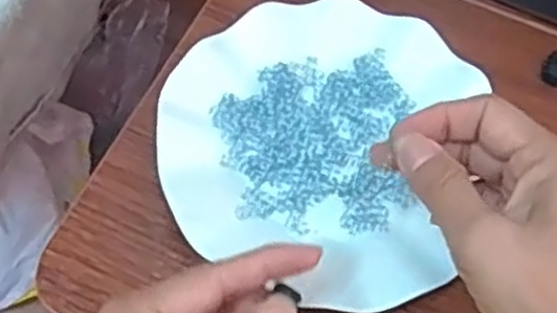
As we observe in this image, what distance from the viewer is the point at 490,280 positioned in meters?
0.296

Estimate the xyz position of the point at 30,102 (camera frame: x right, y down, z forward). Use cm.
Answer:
(-18.6, -4.1, 58.9)

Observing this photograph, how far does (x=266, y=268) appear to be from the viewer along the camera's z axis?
1.048 feet

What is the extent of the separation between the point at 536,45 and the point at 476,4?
4.6cm

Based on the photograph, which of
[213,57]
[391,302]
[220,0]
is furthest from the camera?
[220,0]

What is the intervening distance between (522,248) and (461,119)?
6.7 centimetres

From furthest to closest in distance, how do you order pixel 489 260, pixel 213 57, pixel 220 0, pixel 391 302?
pixel 220 0, pixel 213 57, pixel 391 302, pixel 489 260

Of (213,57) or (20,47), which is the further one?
(20,47)

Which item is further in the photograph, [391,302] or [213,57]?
[213,57]

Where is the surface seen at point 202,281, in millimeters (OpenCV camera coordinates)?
(-30, 49, 311)

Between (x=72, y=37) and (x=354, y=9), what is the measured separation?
0.259 m

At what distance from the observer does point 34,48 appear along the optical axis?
0.554m

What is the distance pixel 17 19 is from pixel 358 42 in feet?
0.750

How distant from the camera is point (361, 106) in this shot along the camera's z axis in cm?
44.1

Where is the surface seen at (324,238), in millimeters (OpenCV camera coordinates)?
(24, 43, 408)

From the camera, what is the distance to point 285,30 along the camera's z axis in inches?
17.72

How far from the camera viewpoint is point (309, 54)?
450 mm

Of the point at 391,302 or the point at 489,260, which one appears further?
the point at 391,302

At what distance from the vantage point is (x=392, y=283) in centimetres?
38.9

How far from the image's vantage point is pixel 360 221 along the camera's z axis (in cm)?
41.4

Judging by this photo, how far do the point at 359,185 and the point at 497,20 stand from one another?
0.516ft

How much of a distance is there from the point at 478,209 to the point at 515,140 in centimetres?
3.9

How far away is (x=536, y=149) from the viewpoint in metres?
0.312
